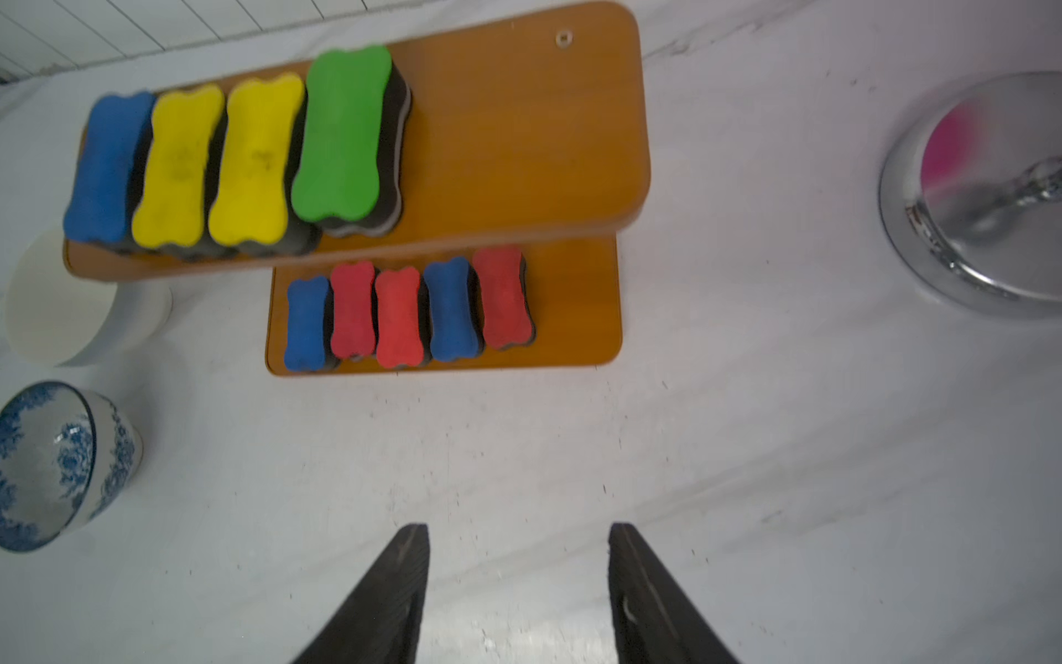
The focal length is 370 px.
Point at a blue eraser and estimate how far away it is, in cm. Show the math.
Location: (448, 278)
Endpoints: (447, 261), (458, 359)
Apparent size = sqrt((458 - 447)^2 + (359 - 261)^2) = 99 px
Actual size: about 6.8 cm
Distance from the camera = focal length * actual size / apparent size = 370 * 6.8 / 99 = 25.4 cm
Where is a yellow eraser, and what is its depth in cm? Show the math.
Location: (186, 116)
Endpoints: (165, 245), (189, 91)
Apparent size = sqrt((189 - 165)^2 + (245 - 91)^2) = 156 px
Actual size: about 7.0 cm
Distance from the camera = focal length * actual size / apparent size = 370 * 7.0 / 156 = 16.6 cm
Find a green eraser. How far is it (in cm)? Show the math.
Location: (344, 190)
Endpoints: (304, 136), (401, 145)
Apparent size = sqrt((401 - 304)^2 + (145 - 136)^2) = 97 px
Actual size: about 3.9 cm
Distance from the camera = focal length * actual size / apparent size = 370 * 3.9 / 97 = 14.9 cm
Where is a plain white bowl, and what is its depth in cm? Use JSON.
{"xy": [116, 316], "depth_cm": 29.7}
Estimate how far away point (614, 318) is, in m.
0.272
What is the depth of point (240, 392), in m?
0.327
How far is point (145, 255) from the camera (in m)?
0.188
